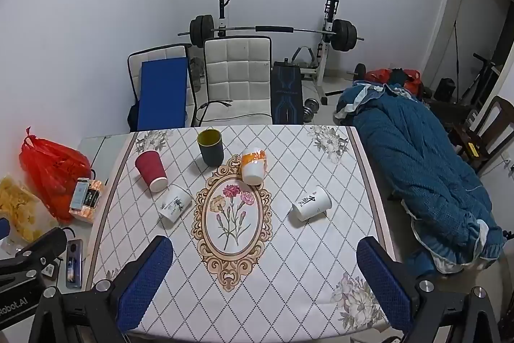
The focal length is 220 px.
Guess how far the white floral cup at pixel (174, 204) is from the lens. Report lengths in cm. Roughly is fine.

55

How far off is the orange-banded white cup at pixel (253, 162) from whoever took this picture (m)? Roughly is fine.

0.62

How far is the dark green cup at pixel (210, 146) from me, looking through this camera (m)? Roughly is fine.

0.61

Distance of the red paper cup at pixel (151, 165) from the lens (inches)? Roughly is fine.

24

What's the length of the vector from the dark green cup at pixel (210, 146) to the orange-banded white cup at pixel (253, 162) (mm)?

128

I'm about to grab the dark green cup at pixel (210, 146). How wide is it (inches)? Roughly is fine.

3

